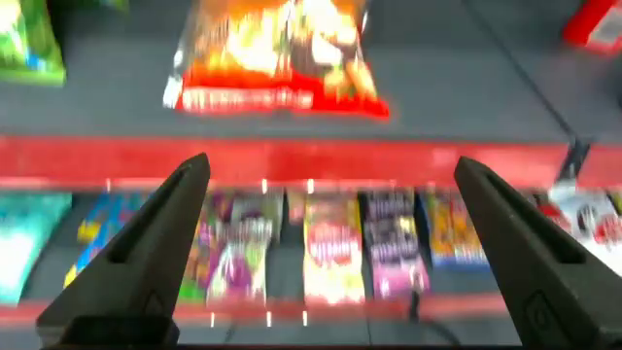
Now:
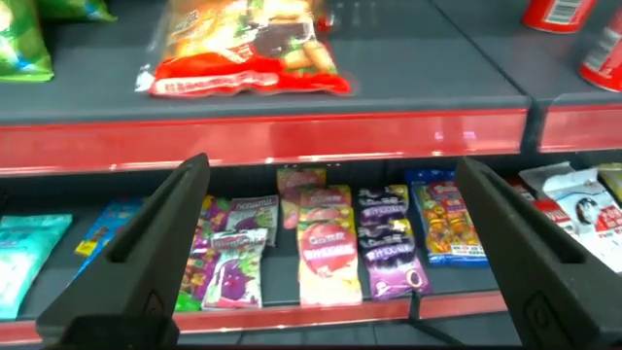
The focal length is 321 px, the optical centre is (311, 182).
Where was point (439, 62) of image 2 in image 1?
[478, 83]
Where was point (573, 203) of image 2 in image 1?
[575, 210]
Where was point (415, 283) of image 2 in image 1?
[417, 281]
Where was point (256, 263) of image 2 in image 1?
[261, 256]
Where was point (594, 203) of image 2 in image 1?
[594, 211]
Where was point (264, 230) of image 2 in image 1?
[270, 223]
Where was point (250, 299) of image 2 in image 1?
[254, 291]
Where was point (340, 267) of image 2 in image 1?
[345, 262]
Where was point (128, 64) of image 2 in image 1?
[151, 65]
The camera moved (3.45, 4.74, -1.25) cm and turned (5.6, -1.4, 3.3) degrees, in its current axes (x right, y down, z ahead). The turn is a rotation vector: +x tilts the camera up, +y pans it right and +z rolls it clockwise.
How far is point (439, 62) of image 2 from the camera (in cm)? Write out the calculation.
Match in image 1: (478, 83)
Lens distortion: small
Corrected for the turn = (478, 83) rotated by (-5.6, 1.4, -3.3) degrees = (478, 106)
Parallax in y = 106 − 62 = 44 px
Pixels from centre = 106 − 182 = -76 px
Depth = (focal length × move down − pixels from centre × move ahead) / parallax = (321 × 4.74 − (-76) × (-1.25)) / 44 = (1521.54 − 95) / 44 = 1426.54 / 44 = 32.4 cm
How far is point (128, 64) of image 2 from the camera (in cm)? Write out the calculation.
Match in image 1: (151, 65)
Lens distortion: small
Corrected for the turn = (151, 65) rotated by (-5.6, 1.4, -3.3) degrees = (160, 109)
Parallax in y = 109 − 64 = 45 px
Pixels from centre = 109 − 182 = -73 px
Depth = (focal length × move down − pixels from centre × move ahead) / parallax = (321 × 4.74 − (-73) × (-1.25)) / 45 = (1521.54 − 91.25) / 45 = 1430.29 / 45 = 31.8 cm
